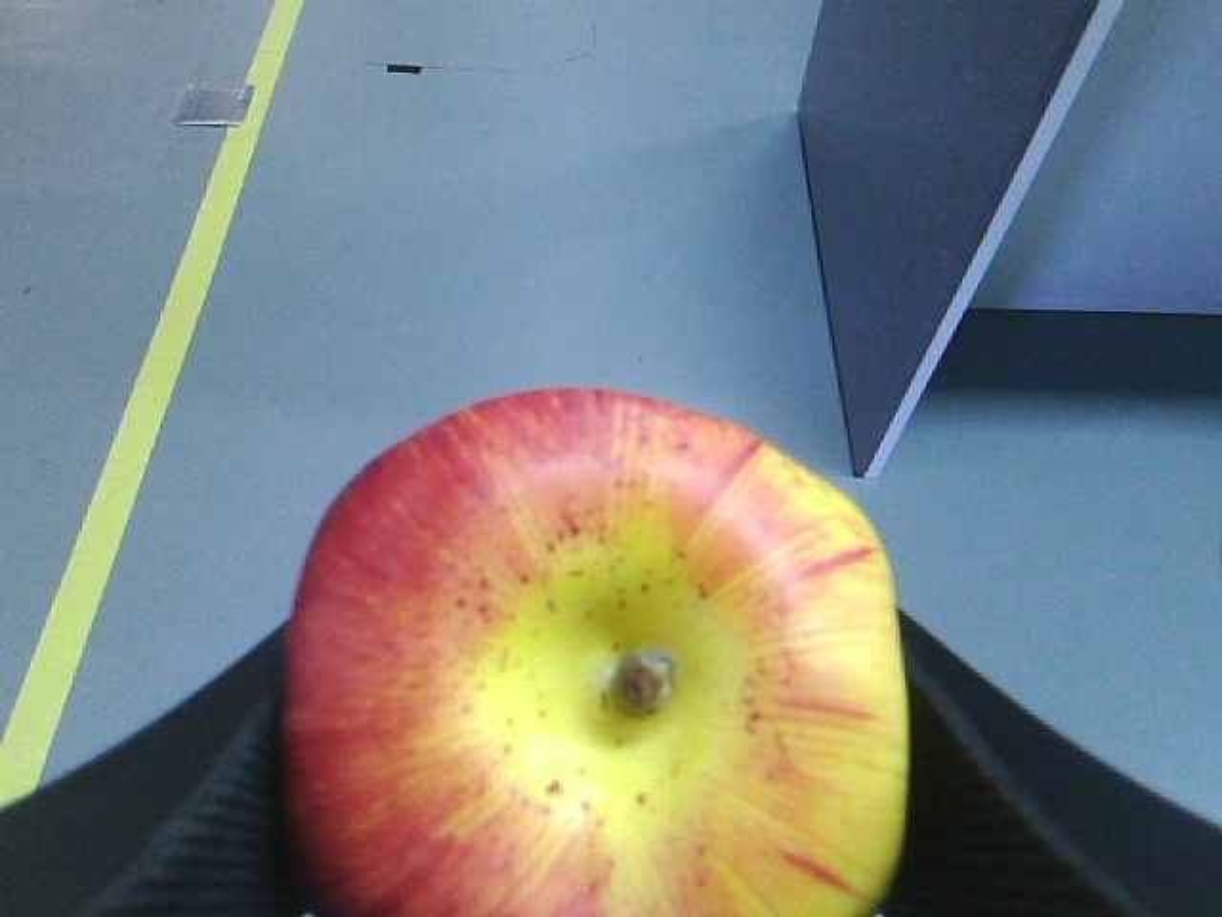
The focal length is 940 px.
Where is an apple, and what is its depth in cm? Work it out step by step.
Location: (596, 669)
Endpoints: (289, 652), (900, 652)
Apparent size = 900 − 289 = 611 px
Physical size ≈ 6.3 cm
Depth = focal length × physical size / apparent size = 940 × 6.3 / 611 = 9.7 cm
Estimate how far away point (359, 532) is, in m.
0.101
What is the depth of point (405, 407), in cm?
130.6
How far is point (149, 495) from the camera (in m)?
1.221
